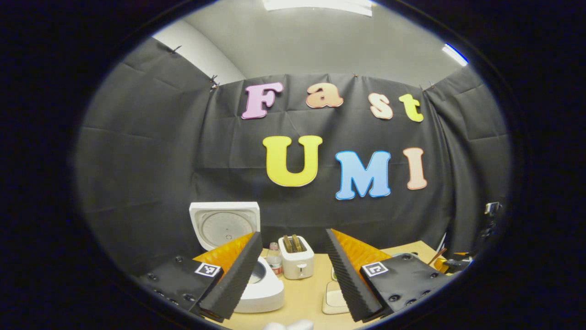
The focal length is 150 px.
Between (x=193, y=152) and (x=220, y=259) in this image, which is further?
(x=193, y=152)

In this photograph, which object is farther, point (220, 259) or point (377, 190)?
point (377, 190)

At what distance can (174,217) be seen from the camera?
0.657 meters

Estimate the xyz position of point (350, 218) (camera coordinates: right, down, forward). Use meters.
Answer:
(0.359, 0.362, 0.801)

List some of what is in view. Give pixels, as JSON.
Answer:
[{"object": "shallow white rice container", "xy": [334, 300]}, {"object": "white rice cooker", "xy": [263, 288]}]

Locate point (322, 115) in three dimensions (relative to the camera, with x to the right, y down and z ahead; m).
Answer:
(0.196, -0.381, 0.896)

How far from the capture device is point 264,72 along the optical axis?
235.6 cm

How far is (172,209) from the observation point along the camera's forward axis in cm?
65.7

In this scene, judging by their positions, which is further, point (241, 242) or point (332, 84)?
point (332, 84)

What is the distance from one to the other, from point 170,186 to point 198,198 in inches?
10.58

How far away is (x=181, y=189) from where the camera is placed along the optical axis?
770 mm

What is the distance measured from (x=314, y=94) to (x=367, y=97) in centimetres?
40.7

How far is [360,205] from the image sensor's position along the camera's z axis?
31.51 inches

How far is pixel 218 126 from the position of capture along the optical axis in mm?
968

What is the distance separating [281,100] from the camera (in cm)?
95.4

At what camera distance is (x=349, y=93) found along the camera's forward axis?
2.929 feet

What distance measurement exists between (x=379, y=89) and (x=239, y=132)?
3.824 ft

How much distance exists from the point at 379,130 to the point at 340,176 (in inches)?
17.83
